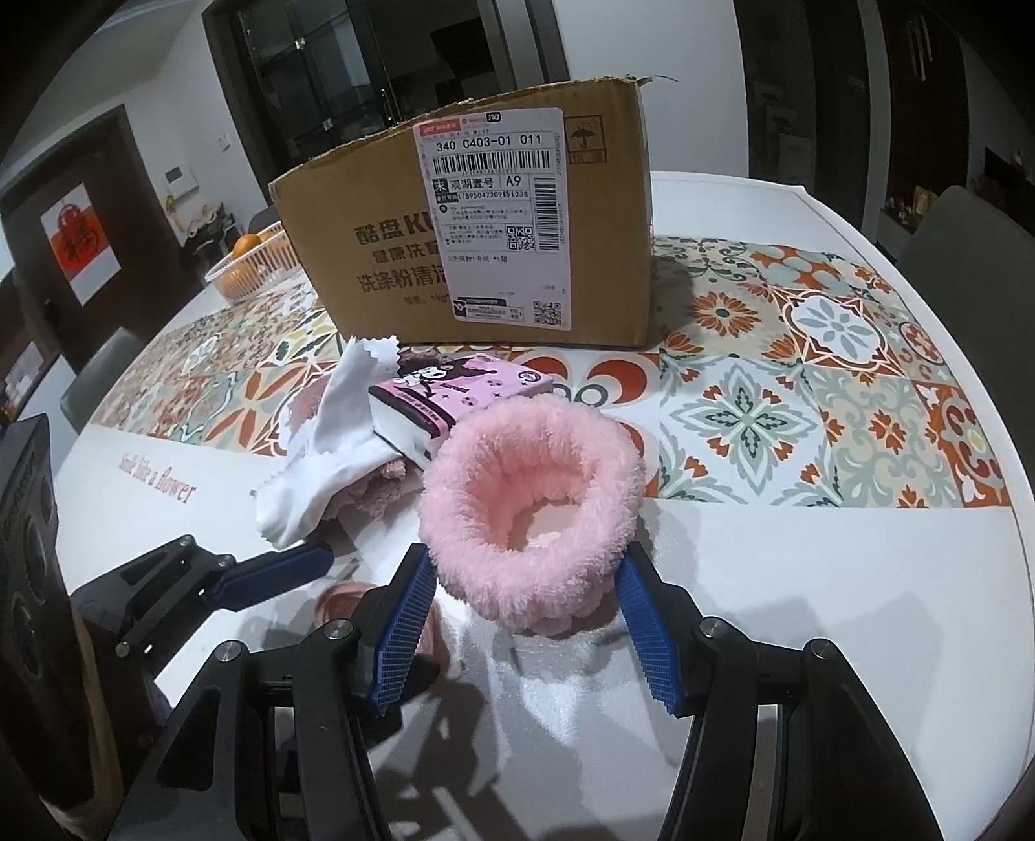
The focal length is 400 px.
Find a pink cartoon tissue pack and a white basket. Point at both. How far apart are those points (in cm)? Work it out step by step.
Pink cartoon tissue pack: at (414, 410), depth ≈ 15.1 cm
White basket: at (271, 261), depth ≈ 48.8 cm
Offset across the image ≈ 45.1 cm
Depth offset = 48.8 - 15.1 = 33.7 cm
Total distance = √(offset across the image² + depth offset²) = √(45.1² + 33.7²) = 56.3 cm
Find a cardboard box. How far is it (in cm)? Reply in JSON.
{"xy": [354, 208], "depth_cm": 18.5}
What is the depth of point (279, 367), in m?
0.308
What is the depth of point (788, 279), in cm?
24.8
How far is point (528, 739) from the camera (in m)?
0.109
